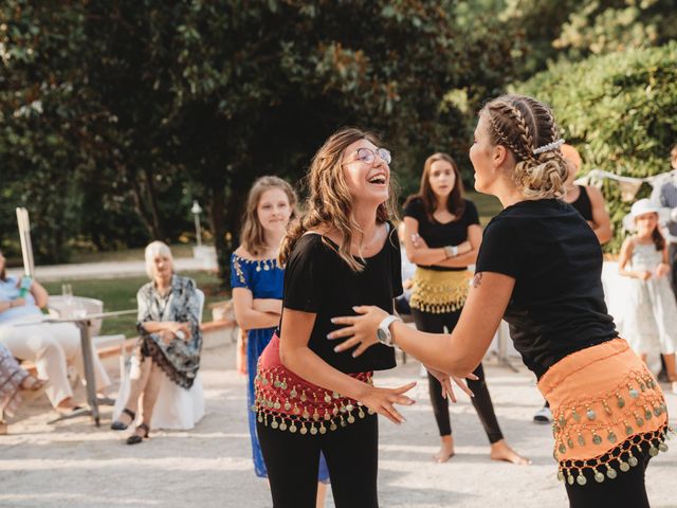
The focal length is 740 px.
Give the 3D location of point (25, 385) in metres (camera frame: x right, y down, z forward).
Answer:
(-2.58, 1.09, 6.13)

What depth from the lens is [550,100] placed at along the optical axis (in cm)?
1004

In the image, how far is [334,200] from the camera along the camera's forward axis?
256 centimetres

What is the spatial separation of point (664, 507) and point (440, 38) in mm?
8012

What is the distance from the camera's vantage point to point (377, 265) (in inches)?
103

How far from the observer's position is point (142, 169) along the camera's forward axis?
12.4m

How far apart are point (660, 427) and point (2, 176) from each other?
22.0m

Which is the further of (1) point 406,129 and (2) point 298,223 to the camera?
(1) point 406,129

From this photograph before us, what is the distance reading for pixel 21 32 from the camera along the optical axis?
8922 millimetres

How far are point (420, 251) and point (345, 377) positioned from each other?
2.69 m

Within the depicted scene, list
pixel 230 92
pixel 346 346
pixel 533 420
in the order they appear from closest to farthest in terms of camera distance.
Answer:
pixel 346 346 → pixel 533 420 → pixel 230 92

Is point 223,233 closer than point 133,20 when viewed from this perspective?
No

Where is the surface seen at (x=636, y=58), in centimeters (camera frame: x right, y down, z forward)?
(350, -229, 874)

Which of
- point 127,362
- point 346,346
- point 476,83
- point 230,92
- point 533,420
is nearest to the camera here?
point 346,346

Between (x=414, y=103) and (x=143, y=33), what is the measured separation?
157 inches

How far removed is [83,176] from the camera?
12922mm

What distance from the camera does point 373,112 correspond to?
1053cm

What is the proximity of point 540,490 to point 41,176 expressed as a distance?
36.4 feet

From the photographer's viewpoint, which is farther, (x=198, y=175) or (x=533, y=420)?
(x=198, y=175)

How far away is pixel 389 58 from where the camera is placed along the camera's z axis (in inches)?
408

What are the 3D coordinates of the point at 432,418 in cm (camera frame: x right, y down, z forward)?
(75, 132, 595)

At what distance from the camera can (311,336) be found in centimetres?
251

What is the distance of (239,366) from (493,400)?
92.8 inches
